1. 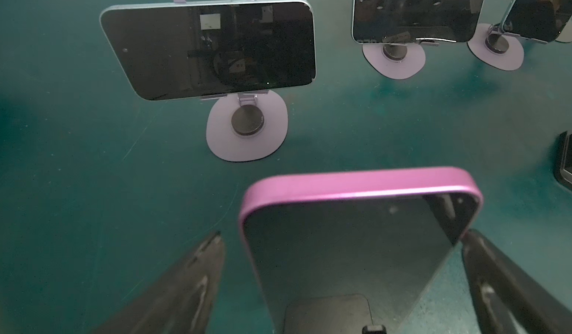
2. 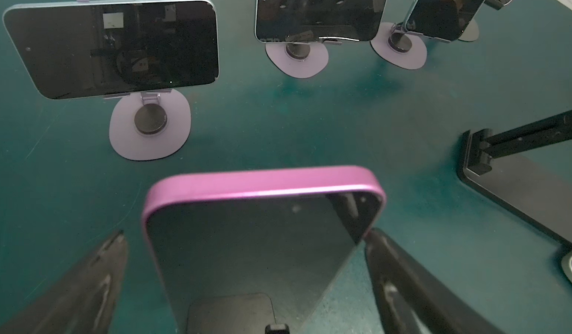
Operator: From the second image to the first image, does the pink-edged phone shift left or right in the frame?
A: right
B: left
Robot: A
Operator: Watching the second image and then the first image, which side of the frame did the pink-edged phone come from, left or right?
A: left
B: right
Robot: A
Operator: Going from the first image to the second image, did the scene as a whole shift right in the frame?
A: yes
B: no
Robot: B
